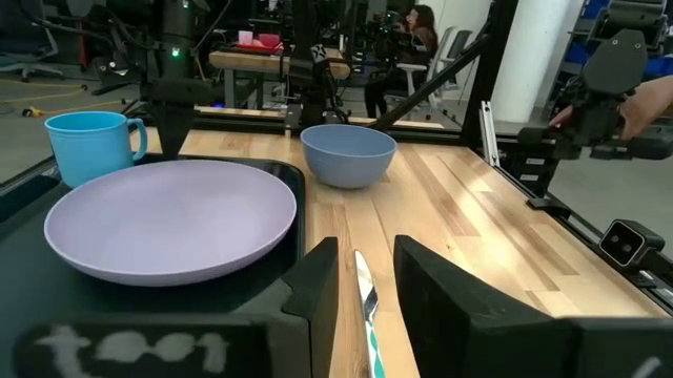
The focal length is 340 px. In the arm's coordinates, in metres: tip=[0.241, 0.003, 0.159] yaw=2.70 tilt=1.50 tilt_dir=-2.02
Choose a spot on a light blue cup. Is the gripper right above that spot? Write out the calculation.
Light blue cup: pixel (87, 132)
Going straight down, the gripper lands: below the picture
Gap right in the picture: about -0.304 m
Gap up in the picture: about 0.300 m
Picture right, in the arm's axes = (cos(yaw), sin(yaw)) = (cos(2.70), sin(2.70)) = (-0.904, 0.427)
Picture up, in the arm's axes = (-sin(yaw), cos(yaw)) = (-0.427, -0.904)
Move = gap right * picture right + gap up * picture up = -0.304 * (-0.904, 0.427) + 0.300 * (-0.427, -0.904) = (0.147, -0.401) m
New position = tip + move = (0.241, 0.003) + (0.147, -0.401) = (0.388, -0.398) m
Length of the move = sqrt(0.147^2 + (-0.401)^2) = 0.427 m
Lined up (within 0.02 m)? 0.427 >= 0.02, so no
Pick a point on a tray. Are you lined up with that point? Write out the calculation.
Tray: pixel (47, 293)
Going straight down, the gripper lands: below the picture
Gap right in the picture: about -0.248 m
Gap up in the picture: about 0.135 m
Picture right, in the arm's axes = (cos(yaw), sin(yaw)) = (cos(2.70), sin(2.70)) = (-0.904, 0.427)
Picture up, in the arm's axes = (-sin(yaw), cos(yaw)) = (-0.427, -0.904)
Move = gap right * picture right + gap up * picture up = -0.248 * (-0.904, 0.427) + 0.135 * (-0.427, -0.904) = (0.167, -0.228) m
New position = tip + move = (0.241, 0.003) + (0.167, -0.228) = (0.408, -0.225) m
Length of the move = sqrt(0.167^2 + (-0.228)^2) = 0.283 m
Lined up (within 0.02 m)? 0.283 >= 0.02, so no
